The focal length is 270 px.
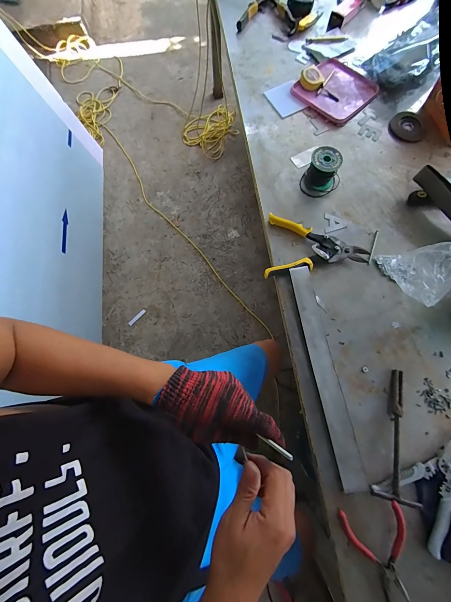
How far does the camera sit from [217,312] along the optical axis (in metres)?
1.36

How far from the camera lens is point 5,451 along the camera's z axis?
21.8cm

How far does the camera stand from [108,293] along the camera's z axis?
4.650 feet

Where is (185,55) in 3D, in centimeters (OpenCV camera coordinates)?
(-26.9, -165.9, 184.5)

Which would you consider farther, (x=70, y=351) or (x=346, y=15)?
(x=346, y=15)

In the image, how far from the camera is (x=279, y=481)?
30.4cm

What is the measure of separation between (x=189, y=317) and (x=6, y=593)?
1.18 metres

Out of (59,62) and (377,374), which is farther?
(59,62)

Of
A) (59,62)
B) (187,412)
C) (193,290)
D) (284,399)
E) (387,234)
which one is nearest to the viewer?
(187,412)

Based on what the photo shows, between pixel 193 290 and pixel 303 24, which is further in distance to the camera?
pixel 193 290

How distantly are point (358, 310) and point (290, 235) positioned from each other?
8.89 inches

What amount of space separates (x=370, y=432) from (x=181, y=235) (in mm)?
1268

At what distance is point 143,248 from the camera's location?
1.48m

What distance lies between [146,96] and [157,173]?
63.7 cm

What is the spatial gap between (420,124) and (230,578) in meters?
1.00

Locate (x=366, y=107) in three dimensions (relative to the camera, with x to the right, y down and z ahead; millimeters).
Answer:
(388, -532, 751)

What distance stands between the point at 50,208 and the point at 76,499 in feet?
3.96

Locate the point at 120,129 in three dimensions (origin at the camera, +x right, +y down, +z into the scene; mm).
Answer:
(-668, -1096, 1744)

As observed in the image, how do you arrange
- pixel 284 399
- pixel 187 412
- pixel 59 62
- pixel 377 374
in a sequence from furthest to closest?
pixel 59 62 → pixel 284 399 → pixel 377 374 → pixel 187 412

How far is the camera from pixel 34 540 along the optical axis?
8.79 inches

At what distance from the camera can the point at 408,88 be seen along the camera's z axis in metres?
0.74

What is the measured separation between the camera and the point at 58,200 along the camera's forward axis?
1.20m

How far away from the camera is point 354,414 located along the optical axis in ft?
1.74
